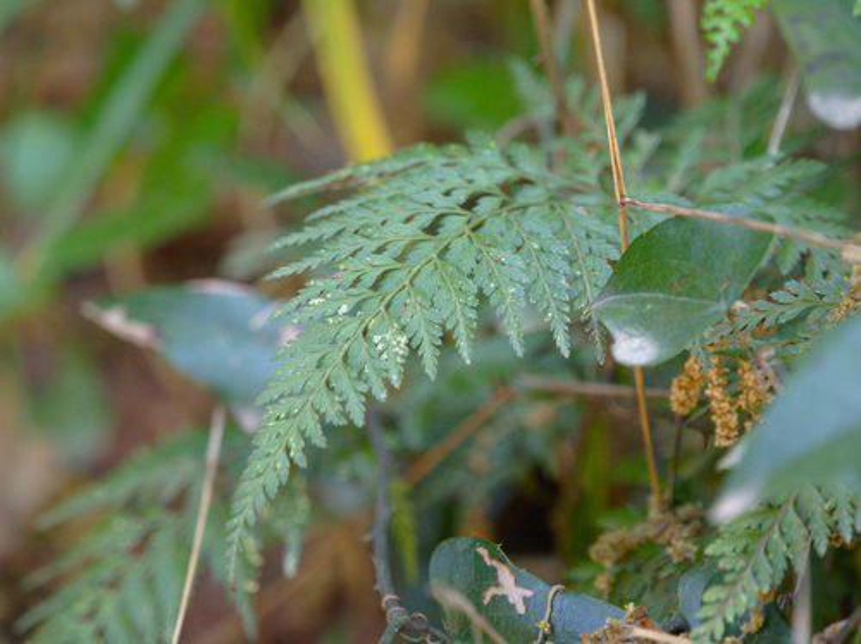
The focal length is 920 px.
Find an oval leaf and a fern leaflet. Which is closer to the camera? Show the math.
Oval leaf: at (200, 333), depth: about 39.5 cm
Fern leaflet: at (419, 291), depth: about 26.2 cm
Comparison: 26.2 < 39.5
Answer: fern leaflet
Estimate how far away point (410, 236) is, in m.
0.273
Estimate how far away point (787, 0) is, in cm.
29.9
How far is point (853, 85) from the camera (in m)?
0.286
